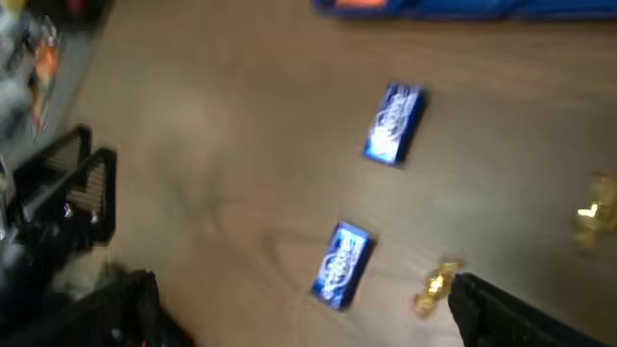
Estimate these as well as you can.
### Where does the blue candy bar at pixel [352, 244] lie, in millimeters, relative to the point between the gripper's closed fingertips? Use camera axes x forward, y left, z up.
[201, -43, -34]

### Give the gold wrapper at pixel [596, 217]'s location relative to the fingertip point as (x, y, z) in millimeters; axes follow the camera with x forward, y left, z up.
[132, -213, 0]

